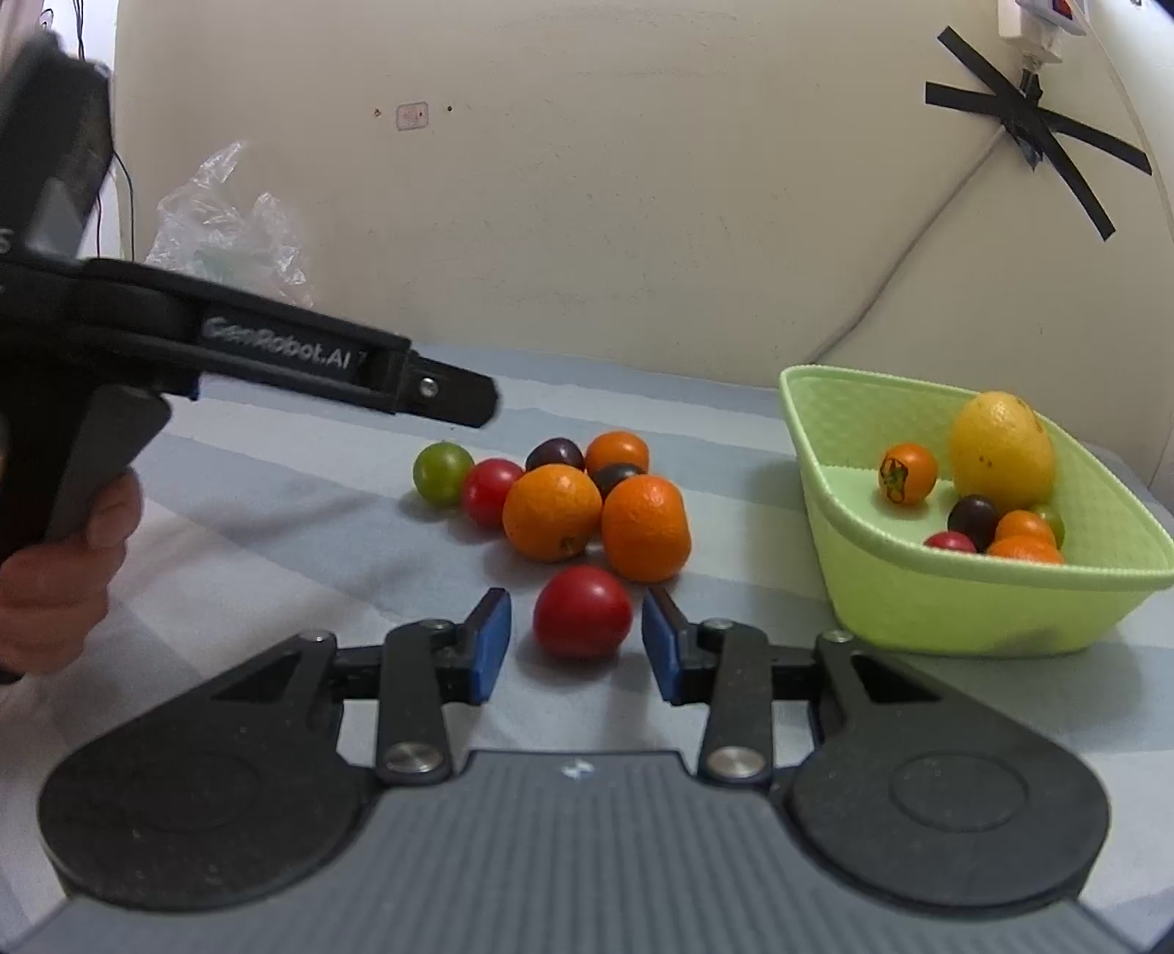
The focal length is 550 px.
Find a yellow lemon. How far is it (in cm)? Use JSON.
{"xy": [1002, 452], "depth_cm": 19.2}
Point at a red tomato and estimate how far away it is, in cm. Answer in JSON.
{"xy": [582, 611], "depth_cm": 15.4}
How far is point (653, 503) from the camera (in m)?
0.181
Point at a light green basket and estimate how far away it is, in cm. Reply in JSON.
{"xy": [954, 602], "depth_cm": 12.8}
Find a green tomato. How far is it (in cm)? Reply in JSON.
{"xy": [442, 472], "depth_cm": 22.7}
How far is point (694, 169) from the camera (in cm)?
34.6
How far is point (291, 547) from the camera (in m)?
0.209
